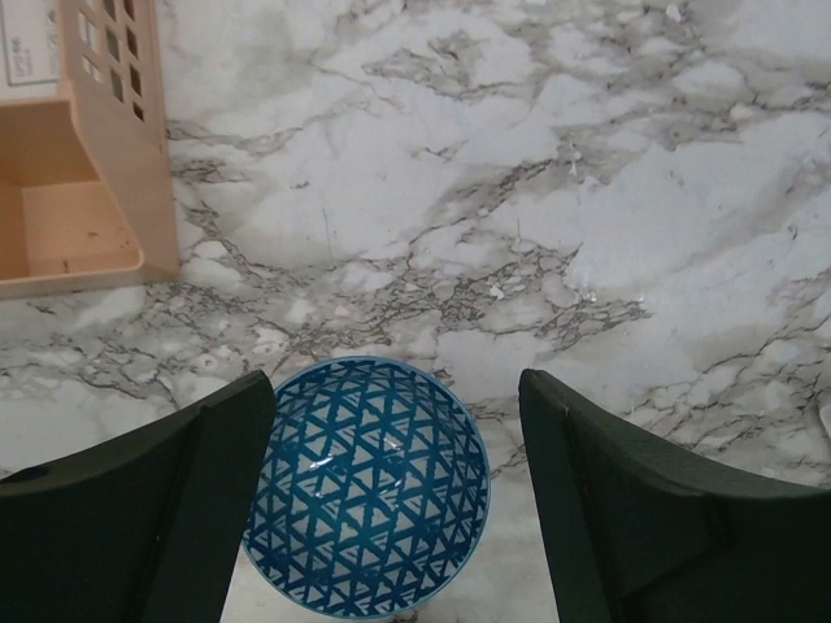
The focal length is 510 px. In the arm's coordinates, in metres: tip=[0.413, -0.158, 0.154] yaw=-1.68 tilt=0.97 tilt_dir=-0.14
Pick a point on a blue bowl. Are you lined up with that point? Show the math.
Blue bowl: at (368, 515)
Spot straight below the gripper: (394, 375)
Error right in the picture ≈ -0.014 m
Error up in the picture ≈ -0.074 m
Picture right, in the arm's axes = (cos(yaw), sin(yaw)) = (cos(-1.68), sin(-1.68)) = (-0.109, -0.994)
Picture up, in the arm's axes = (-sin(yaw), cos(yaw)) = (0.994, -0.109)
Move = error right × picture right + error up × picture up = -0.014 × (-0.109, -0.994) + (-0.074) × (0.994, -0.109) = (-0.072, 0.022) m
New position = tip + move = (0.413, -0.158) + (-0.072, 0.022) = (0.341, -0.136) m
Length of the move = √((-0.072)² + 0.022²) = 0.075 m
Lined up (within 0.02 m)? 0.075 ≥ 0.02, so no
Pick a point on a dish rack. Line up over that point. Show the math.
Dish rack: at (87, 217)
Spot straight below the gripper: (394, 375)
Error right in the picture ≈ -0.171 m
Error up in the picture ≈ 0.088 m
Picture right, in the arm's axes = (cos(yaw), sin(yaw)) = (cos(-1.68), sin(-1.68)) = (-0.109, -0.994)
Picture up, in the arm's axes = (-sin(yaw), cos(yaw)) = (0.994, -0.109)
Move = error right × picture right + error up × picture up = -0.171 × (-0.109, -0.994) + 0.088 × (0.994, -0.109) = (0.106, 0.160) m
New position = tip + move = (0.413, -0.158) + (0.106, 0.160) = (0.519, 0.002) m
Length of the move = √(0.106² + 0.160²) = 0.192 m
Lined up before moving (within 0.02 m)? 0.192 ≥ 0.02, so no
